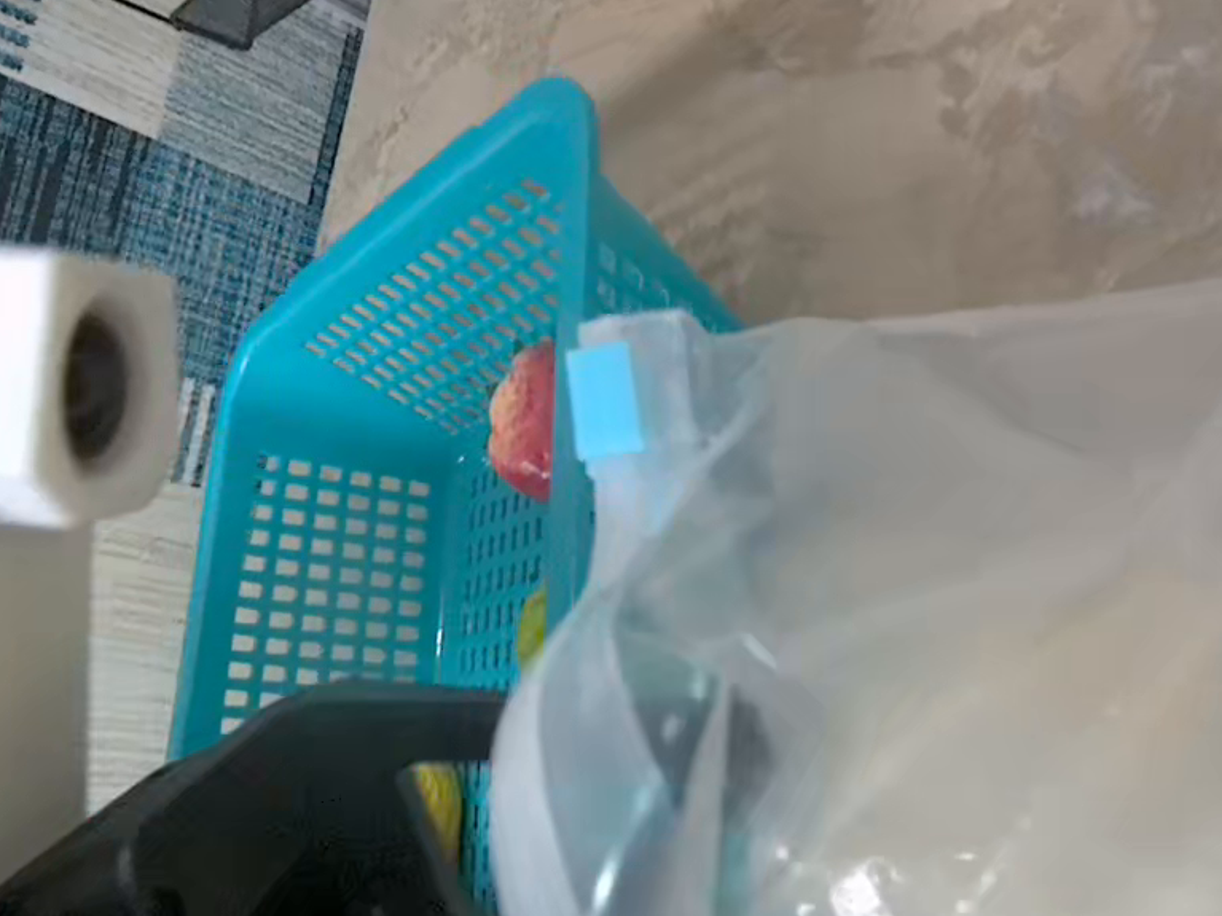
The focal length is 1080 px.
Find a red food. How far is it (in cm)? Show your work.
Position in the image: (520, 450)
Opposite edges: (519, 490), (523, 352)
Span in the image = √((523 - 519)² + (490 - 352)²) = 138 px
Physical span ≈ 4.7 cm
Distance = focal length · physical span / span in the image = 1080 · 4.7 / 138 = 36.8 cm
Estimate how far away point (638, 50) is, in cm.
48.2
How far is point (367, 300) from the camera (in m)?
0.423
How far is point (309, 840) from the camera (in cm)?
17.2
